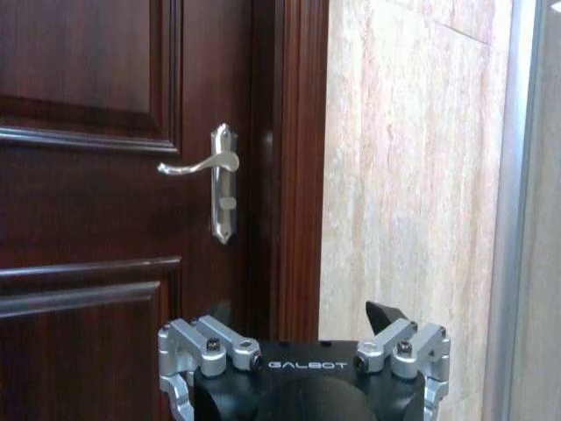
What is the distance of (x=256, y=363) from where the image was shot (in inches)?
5.28

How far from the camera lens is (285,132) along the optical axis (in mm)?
416

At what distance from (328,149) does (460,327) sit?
1.489 ft

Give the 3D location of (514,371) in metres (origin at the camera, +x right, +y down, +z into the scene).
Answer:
(0.527, 0.271, 0.652)

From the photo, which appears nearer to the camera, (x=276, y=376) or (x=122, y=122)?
(x=276, y=376)

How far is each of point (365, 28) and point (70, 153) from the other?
0.468 meters

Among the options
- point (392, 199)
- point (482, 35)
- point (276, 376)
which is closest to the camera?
point (276, 376)

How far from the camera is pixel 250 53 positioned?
49.2 cm

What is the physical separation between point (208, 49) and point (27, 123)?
258mm

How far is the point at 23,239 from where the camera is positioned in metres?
0.386

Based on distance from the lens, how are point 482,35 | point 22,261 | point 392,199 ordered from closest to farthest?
1. point 22,261
2. point 392,199
3. point 482,35

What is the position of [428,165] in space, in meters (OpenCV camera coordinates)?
(0.279, -0.070, 0.552)

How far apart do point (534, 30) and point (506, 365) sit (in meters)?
0.557

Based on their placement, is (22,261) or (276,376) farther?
(22,261)

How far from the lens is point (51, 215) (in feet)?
1.302

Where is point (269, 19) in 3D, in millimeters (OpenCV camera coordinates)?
(-22, -225, 444)

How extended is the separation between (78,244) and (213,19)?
0.329 metres

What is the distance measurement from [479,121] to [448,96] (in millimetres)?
107

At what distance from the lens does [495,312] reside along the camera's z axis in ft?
2.150

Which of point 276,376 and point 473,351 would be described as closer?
point 276,376

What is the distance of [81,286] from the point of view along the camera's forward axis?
16.42 inches

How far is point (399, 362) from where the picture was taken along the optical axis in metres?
0.127

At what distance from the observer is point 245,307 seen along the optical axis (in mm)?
513
